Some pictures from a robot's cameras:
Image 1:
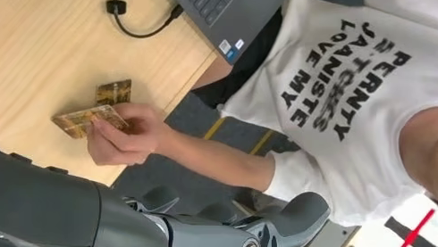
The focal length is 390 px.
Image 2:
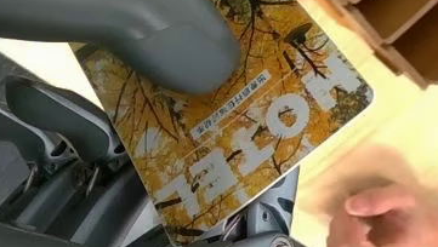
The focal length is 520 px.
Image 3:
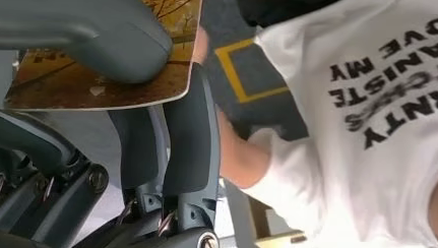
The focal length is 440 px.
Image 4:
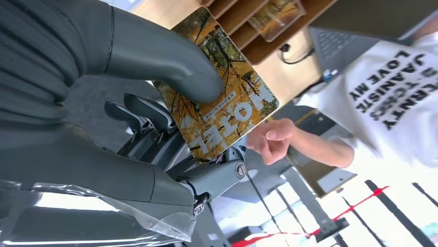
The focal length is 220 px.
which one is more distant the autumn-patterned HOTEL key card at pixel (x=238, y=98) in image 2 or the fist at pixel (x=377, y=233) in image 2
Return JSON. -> {"result": "fist"}
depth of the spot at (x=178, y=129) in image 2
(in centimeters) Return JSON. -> {"result_cm": 13.3}
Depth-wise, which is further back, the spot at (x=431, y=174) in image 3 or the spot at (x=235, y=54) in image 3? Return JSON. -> {"result": "spot at (x=235, y=54) in image 3"}
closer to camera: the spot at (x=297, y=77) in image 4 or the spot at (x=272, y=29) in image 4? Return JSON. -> {"result": "spot at (x=272, y=29) in image 4"}
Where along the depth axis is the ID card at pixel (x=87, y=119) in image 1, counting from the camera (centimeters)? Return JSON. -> {"result_cm": 48.6}
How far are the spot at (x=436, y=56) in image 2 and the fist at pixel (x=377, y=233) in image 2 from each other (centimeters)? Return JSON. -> {"result_cm": 24.0}
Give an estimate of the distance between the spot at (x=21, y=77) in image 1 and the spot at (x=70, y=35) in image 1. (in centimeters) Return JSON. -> {"result_cm": 7.4}
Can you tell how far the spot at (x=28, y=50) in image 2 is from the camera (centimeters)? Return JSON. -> {"result_cm": 32.1}
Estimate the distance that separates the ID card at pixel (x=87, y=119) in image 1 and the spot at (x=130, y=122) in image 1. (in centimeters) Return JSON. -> {"result_cm": 6.0}
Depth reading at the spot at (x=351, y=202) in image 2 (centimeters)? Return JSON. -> {"result_cm": 43.9}
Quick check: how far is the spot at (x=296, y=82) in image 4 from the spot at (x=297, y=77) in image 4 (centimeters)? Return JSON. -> {"result_cm": 1.9}
